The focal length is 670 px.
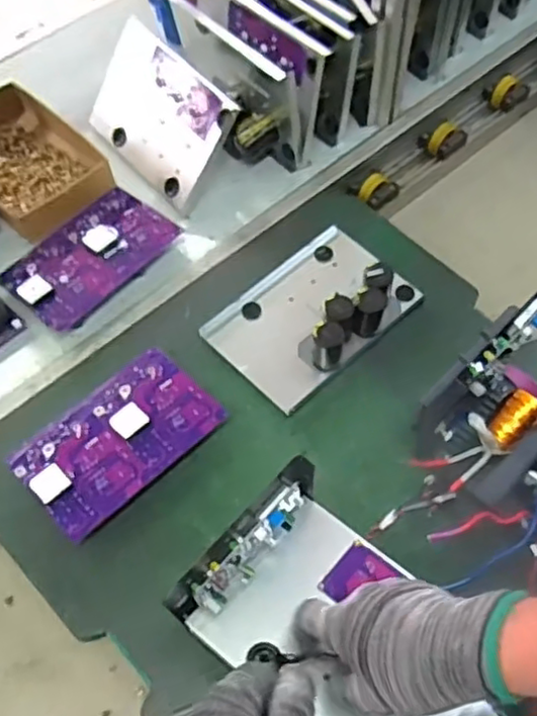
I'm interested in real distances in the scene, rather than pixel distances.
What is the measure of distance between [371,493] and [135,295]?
38.1cm

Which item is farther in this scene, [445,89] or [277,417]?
[445,89]

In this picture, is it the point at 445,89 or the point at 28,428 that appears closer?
the point at 28,428

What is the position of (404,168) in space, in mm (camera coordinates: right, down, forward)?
(198, -272, 1006)

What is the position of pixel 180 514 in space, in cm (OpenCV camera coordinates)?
(-8.9, 15.9, 67.3)

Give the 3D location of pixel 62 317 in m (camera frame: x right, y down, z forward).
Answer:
(-0.237, -0.045, 0.803)

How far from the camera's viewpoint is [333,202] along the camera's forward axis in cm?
90.2

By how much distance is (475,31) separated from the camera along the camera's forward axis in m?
1.07

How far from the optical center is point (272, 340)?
78.8cm

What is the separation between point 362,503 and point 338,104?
1.755ft

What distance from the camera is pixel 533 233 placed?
0.96m

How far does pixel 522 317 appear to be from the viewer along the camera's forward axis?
61.2 cm

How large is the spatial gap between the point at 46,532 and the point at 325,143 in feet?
2.06

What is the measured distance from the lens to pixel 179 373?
74.7cm

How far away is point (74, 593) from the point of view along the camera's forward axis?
2.099 ft

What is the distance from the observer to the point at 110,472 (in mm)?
683

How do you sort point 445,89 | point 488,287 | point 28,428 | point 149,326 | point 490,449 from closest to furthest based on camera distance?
1. point 490,449
2. point 28,428
3. point 149,326
4. point 488,287
5. point 445,89

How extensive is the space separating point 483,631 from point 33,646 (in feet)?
1.76

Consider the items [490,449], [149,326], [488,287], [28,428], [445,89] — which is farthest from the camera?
[445,89]

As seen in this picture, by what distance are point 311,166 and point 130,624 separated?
0.63 meters

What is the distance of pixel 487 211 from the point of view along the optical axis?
101.2cm

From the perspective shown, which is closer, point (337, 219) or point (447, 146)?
point (337, 219)

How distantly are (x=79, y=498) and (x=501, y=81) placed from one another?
0.86 m
